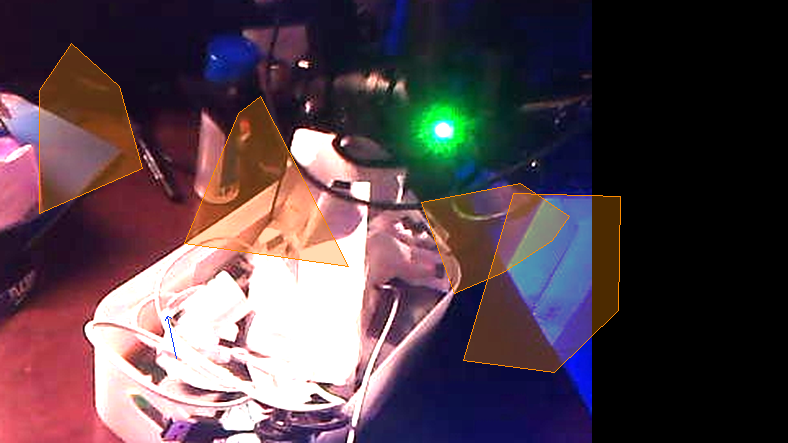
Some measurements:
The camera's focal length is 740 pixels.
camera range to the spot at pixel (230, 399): 16.8 inches
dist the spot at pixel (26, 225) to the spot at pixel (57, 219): 1.0 inches
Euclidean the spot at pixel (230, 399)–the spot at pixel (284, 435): 1.9 inches
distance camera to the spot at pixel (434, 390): 21.1 inches
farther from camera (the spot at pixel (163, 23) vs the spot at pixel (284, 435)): the spot at pixel (163, 23)
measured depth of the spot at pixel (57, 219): 23.3 inches
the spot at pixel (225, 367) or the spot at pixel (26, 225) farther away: the spot at pixel (26, 225)
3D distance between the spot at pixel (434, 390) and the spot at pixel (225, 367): 6.7 inches
